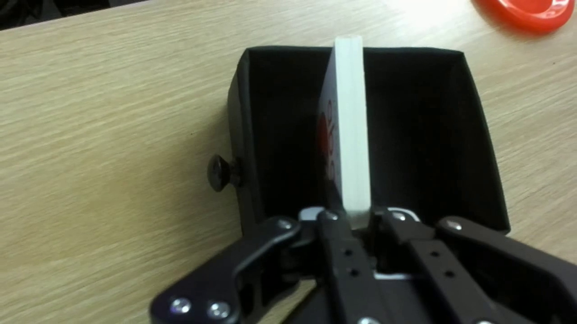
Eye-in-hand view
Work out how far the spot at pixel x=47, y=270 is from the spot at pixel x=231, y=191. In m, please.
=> Roughly 0.121 metres
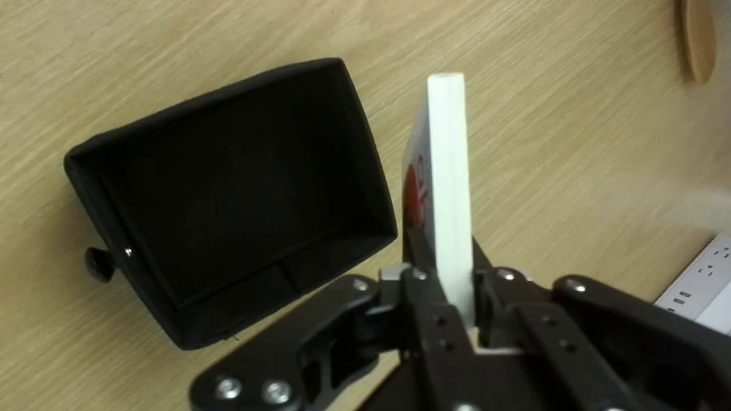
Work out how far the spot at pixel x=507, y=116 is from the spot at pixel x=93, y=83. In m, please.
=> Roughly 0.341 metres
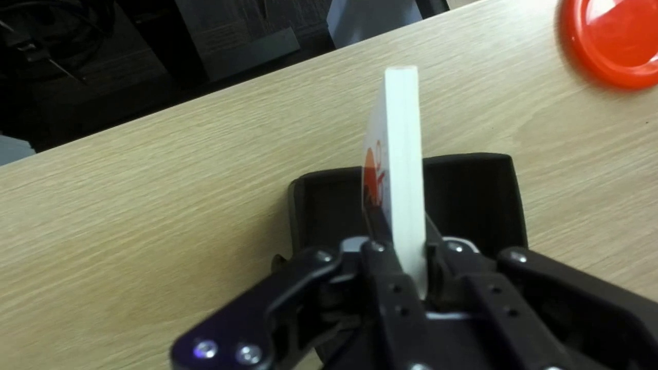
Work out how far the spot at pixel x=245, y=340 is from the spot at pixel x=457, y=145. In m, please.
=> Roughly 0.304 metres
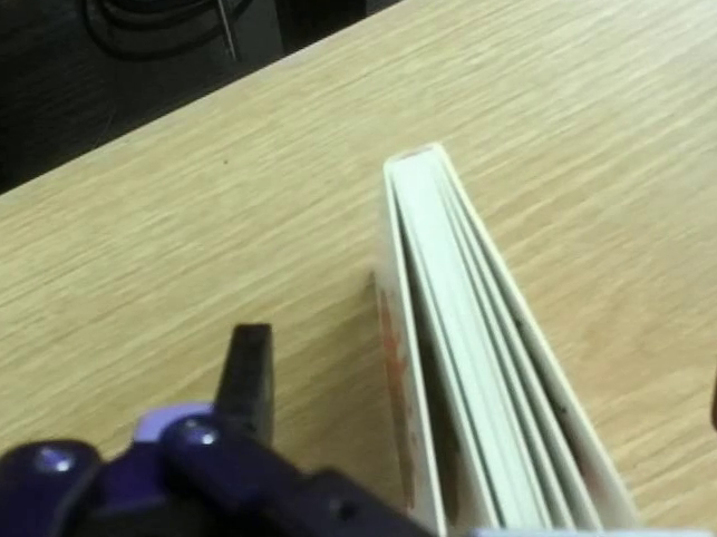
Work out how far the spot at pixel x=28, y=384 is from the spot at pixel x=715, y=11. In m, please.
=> Roughly 0.262 metres
